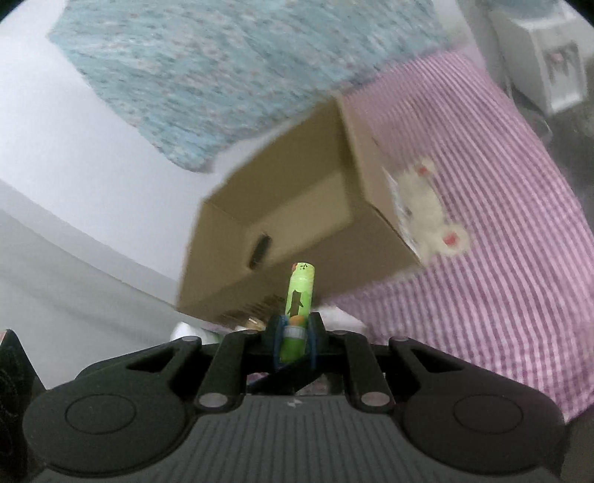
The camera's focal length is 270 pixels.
Of the small green tube at x=299, y=297 and the purple checked cloth at x=501, y=297, the one with the larger depth is the purple checked cloth.
Of the open cardboard box at x=297, y=223 and point x=300, y=310, the one with the larger depth is the open cardboard box at x=297, y=223.
Of point x=429, y=149 and point x=129, y=300, the one with the larger depth is point x=129, y=300.
Of point x=296, y=312 and point x=88, y=277, the one with the larger depth is point x=88, y=277.
Of point x=105, y=204 and point x=436, y=329, the one with the larger depth is point x=105, y=204.
